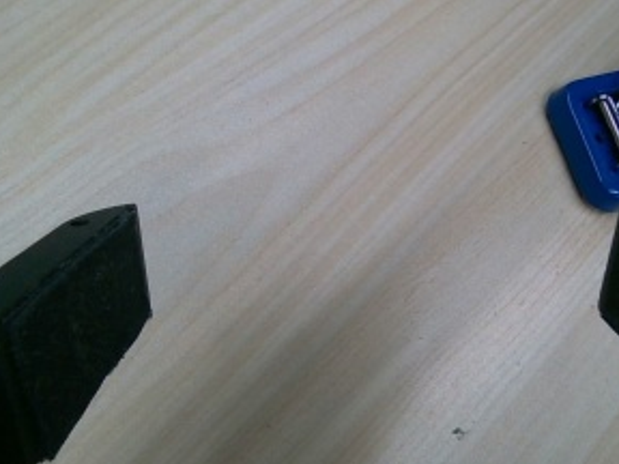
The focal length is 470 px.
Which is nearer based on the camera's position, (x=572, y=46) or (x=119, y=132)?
(x=119, y=132)

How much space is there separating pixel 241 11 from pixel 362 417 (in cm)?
14.2

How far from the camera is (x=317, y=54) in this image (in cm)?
16.5

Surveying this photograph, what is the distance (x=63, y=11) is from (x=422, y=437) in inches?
7.02

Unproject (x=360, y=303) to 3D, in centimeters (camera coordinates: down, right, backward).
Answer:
(2.2, 1.6, -14.4)

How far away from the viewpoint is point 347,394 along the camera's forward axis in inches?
5.38

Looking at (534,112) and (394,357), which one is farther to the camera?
(534,112)

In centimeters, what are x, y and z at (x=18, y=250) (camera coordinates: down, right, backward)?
(0.5, -8.3, -13.8)

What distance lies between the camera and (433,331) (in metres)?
0.143

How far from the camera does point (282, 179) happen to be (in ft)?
0.497

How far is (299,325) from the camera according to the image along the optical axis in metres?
0.140

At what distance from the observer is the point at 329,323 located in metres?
0.141

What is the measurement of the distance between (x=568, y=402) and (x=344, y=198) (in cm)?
9.6

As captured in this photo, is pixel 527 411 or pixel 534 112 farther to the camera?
pixel 534 112

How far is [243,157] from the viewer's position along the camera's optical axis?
152 mm

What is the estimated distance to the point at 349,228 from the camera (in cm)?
14.9

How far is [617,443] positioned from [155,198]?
162 mm

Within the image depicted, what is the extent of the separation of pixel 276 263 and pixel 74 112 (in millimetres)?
80

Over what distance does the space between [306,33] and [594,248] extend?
12.7 centimetres

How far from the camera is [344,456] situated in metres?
0.132

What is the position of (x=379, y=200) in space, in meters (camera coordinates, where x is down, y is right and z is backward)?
(-0.010, 0.023, -0.153)
